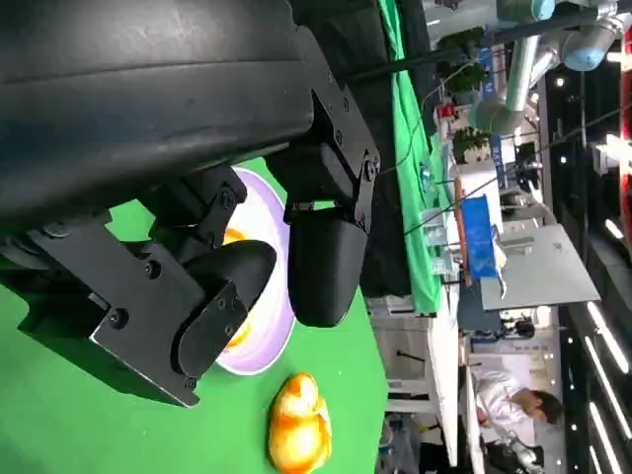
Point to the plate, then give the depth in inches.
(268,345), 15.9 inches
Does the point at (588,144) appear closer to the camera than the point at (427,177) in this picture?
no
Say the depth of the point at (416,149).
roughly 42.1 inches
